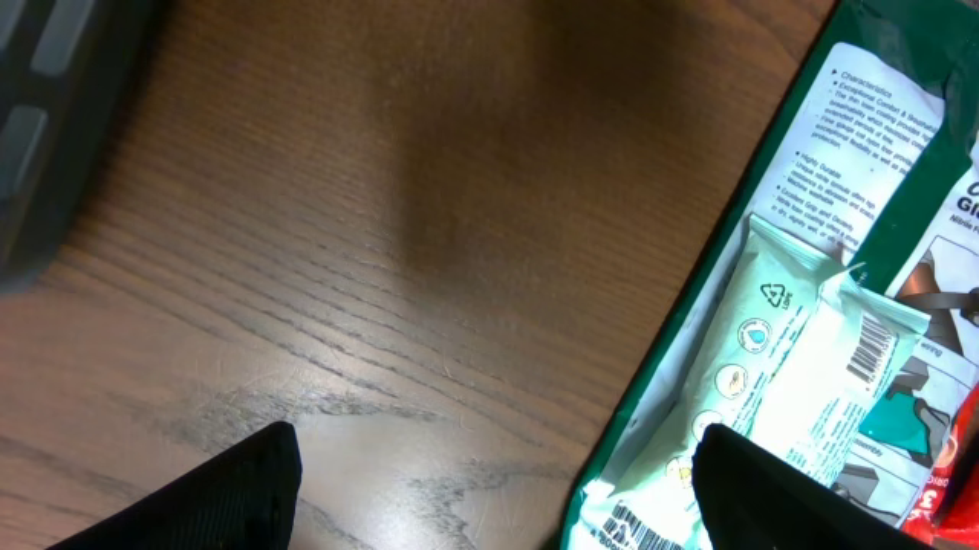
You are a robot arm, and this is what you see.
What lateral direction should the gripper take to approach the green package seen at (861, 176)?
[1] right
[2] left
[1]
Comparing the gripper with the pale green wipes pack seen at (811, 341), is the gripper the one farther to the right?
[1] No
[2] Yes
[1]
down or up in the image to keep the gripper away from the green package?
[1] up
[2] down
[2]
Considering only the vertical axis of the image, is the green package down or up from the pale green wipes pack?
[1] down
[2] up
[2]
